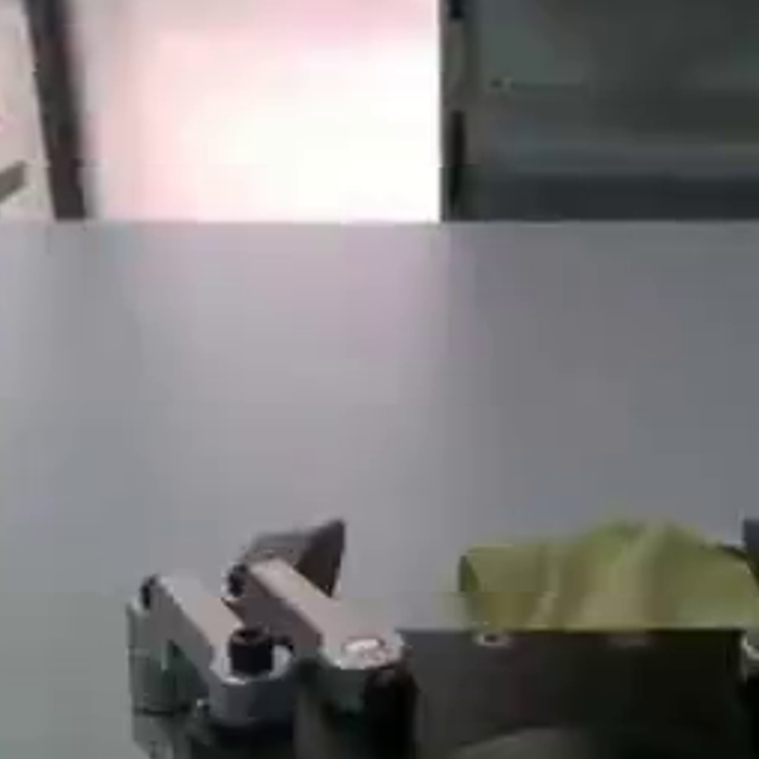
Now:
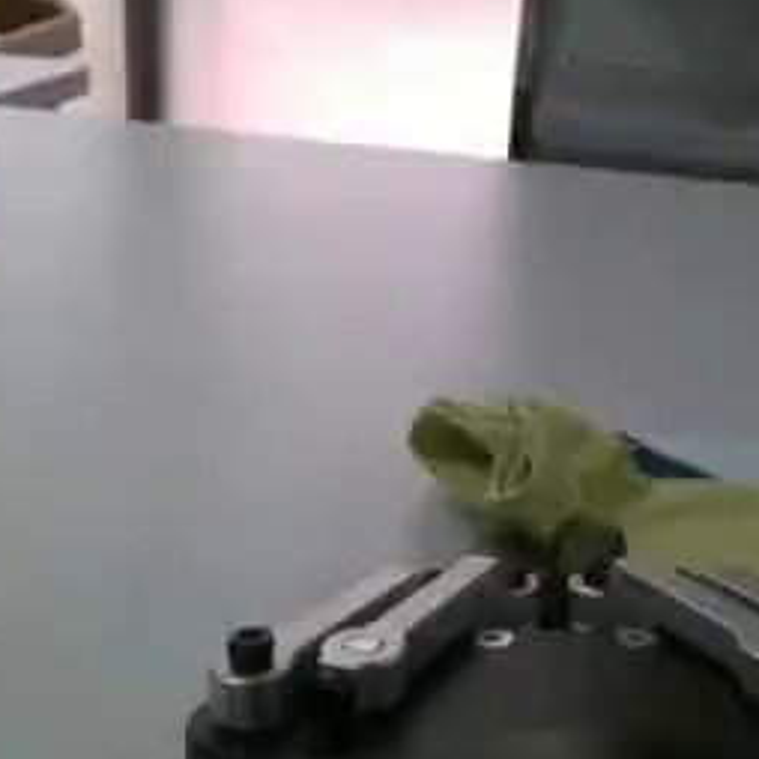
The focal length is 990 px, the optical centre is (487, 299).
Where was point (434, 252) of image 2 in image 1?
[414, 343]
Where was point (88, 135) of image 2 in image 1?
[41, 246]
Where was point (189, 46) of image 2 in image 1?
[104, 104]
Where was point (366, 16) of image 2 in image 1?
[280, 58]
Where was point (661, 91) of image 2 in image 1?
[583, 111]
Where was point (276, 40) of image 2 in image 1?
[192, 90]
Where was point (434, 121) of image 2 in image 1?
[360, 155]
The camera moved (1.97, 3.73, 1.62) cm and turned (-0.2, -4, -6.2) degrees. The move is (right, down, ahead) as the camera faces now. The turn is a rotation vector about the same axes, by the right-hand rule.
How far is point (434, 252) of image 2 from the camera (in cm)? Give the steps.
Match in image 1: (414, 343)
Lens distortion: small
Corrected for the turn = (414, 343) rotated by (0.2, 4, 6.2) degrees = (479, 335)
Disparity in y = 335 - 252 = 83 px
Pixels from centre = 335 - 299 = 36 px
Depth = (focal length * move down - pixels from centre * move ahead) / disparity = (990 * 3.73 - 36 * 1.62) / 83 = (3692.7 - 58.32) / 83 = 3634.38 / 83 = 43.8 cm
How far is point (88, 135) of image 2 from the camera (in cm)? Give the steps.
Match in image 1: (41, 246)
Lens distortion: small
Corrected for the turn = (41, 246) rotated by (0.2, 4, 6.2) degrees = (130, 201)
Disparity in y = 201 - 135 = 66 px
Pixels from centre = 201 - 299 = -98 px
Depth = (focal length * move down - pixels from centre * move ahead) / disparity = (990 * 3.73 - (-98) * 1.62) / 66 = (3692.7 - (-158.76)) / 66 = 3851.46 / 66 = 58.4 cm
